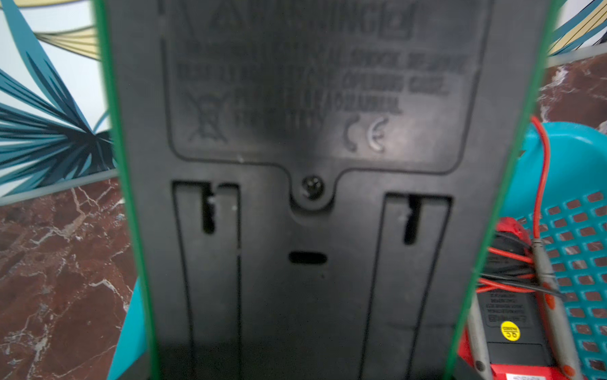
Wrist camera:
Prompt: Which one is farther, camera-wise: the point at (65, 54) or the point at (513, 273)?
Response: point at (65, 54)

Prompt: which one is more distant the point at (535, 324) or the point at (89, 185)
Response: point at (89, 185)

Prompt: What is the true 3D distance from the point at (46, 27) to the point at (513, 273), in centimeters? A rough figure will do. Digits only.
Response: 45

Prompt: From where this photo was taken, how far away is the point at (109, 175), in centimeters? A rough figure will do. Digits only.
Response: 35

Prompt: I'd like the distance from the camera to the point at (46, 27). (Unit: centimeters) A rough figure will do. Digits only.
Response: 20

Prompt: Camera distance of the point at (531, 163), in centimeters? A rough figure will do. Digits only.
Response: 20

